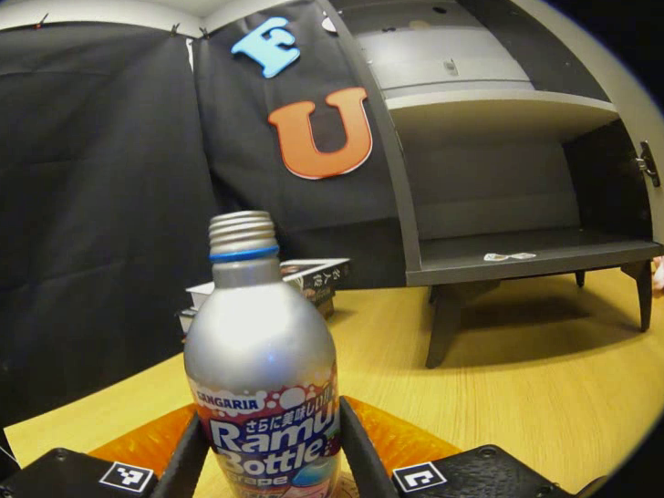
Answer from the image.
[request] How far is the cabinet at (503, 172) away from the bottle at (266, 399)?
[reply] about 53.2 centimetres
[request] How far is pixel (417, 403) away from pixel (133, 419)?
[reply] about 33.1 centimetres
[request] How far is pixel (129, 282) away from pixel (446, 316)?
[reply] about 76.6 centimetres
